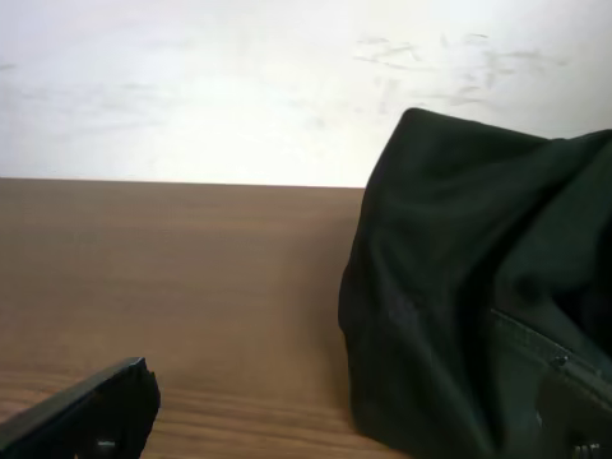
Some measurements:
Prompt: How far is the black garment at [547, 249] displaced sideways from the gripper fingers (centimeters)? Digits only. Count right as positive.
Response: +11.4

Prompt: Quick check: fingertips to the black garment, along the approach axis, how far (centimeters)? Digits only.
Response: 13.5

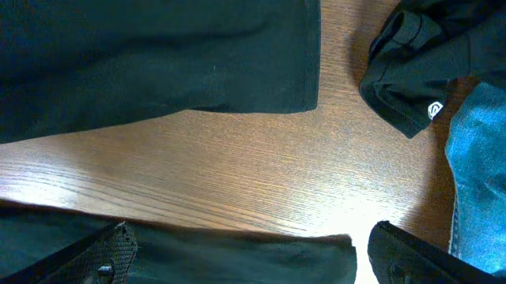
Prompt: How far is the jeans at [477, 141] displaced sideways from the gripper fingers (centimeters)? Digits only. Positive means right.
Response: +20.1

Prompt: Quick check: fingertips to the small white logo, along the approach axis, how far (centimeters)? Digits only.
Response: 16.5

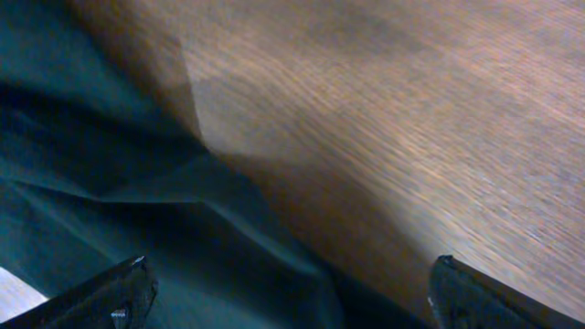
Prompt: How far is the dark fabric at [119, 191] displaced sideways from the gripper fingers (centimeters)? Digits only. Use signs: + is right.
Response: -12.1

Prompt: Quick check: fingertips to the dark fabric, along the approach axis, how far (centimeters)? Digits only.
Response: 10.8

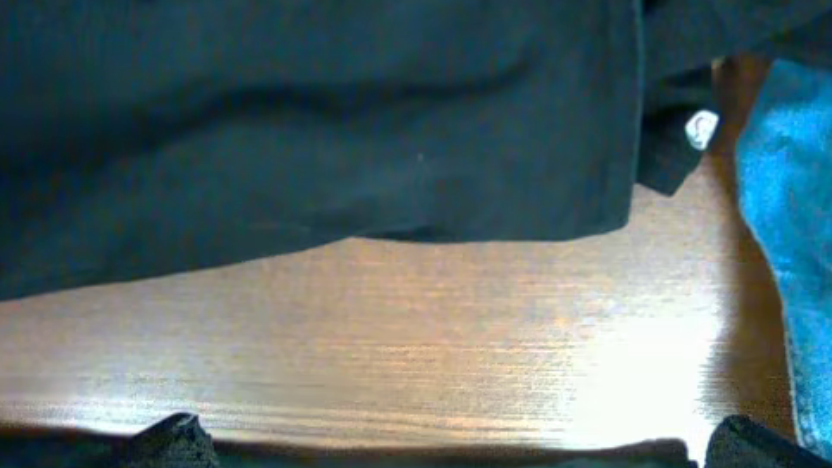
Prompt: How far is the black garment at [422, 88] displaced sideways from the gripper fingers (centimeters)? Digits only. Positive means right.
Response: -1.6

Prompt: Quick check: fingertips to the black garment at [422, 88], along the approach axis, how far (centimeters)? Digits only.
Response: 17.4

